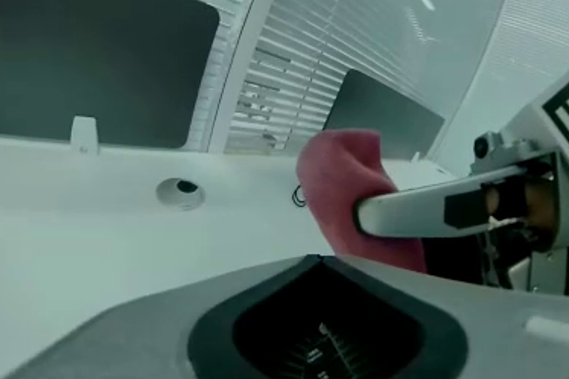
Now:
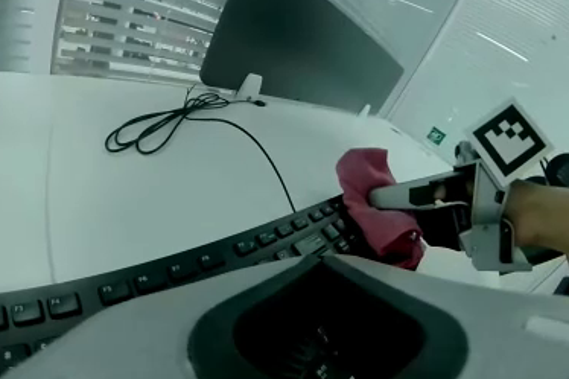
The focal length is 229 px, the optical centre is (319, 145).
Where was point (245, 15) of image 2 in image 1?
[344, 110]
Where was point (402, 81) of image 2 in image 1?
[444, 127]
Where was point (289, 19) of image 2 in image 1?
[369, 106]
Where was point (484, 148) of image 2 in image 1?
moved
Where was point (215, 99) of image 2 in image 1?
hidden
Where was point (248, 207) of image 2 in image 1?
hidden
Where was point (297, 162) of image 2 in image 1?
hidden
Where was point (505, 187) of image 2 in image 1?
moved
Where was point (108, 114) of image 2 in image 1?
[280, 182]
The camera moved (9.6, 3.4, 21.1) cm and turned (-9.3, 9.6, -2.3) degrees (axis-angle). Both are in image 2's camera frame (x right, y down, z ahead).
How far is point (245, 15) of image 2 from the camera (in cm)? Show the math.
Same point in image 1: (344, 110)
Lens distortion: too large to triangulate
Depth by eye ≈ 33.9 cm
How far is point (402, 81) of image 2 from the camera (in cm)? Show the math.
Same point in image 1: (444, 127)
Lens distortion: too large to triangulate
Depth by eye ≈ 104.5 cm
